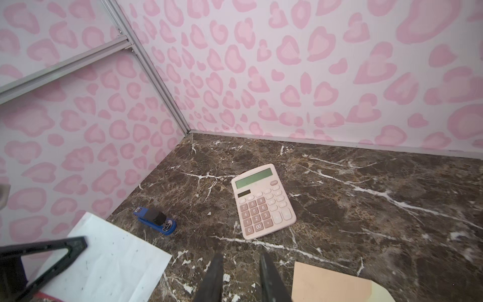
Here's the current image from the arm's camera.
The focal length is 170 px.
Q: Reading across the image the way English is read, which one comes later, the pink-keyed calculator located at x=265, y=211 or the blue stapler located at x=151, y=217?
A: The pink-keyed calculator.
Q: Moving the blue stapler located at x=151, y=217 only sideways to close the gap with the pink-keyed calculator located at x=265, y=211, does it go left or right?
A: Right.
